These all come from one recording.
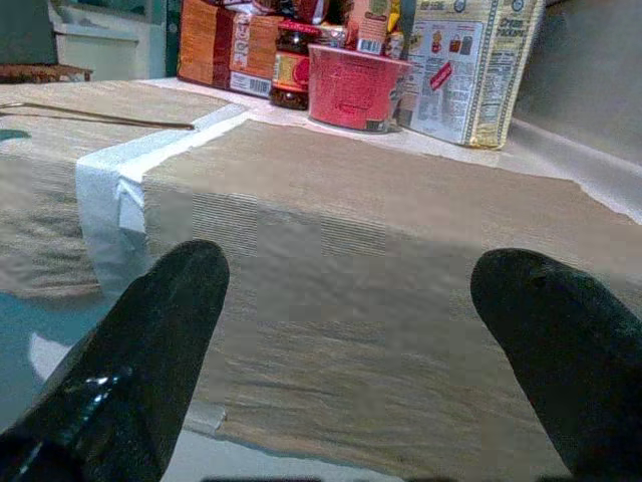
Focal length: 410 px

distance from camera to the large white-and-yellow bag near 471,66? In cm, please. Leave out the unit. 46.4
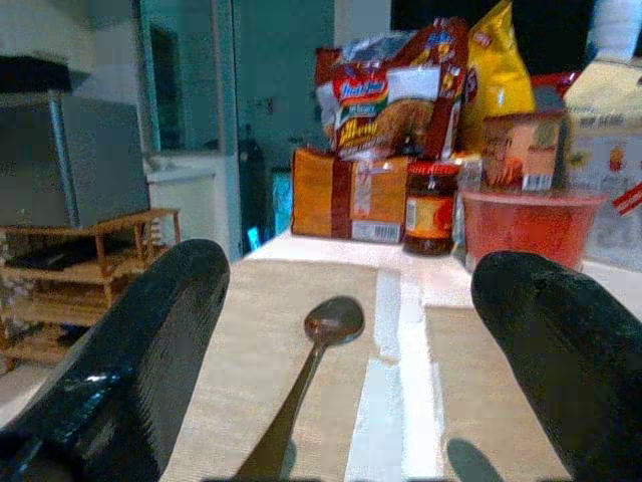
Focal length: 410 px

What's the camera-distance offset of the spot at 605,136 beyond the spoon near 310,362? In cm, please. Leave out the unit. 16.6
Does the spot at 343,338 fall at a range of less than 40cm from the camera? Yes
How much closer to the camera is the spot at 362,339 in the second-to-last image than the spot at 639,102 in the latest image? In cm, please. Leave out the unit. 15.6
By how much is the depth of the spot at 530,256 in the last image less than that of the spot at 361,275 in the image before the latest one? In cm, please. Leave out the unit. 13.1
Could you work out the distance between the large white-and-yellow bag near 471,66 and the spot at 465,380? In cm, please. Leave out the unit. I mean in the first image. 37.1
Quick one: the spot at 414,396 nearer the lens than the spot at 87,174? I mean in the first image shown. No
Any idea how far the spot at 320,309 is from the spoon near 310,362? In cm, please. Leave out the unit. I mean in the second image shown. 6.3
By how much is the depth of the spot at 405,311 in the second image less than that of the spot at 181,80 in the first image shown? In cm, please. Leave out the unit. 30.8
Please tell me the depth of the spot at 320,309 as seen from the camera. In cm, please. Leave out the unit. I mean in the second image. 30.4
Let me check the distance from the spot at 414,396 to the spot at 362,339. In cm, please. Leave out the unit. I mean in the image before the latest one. 5.4
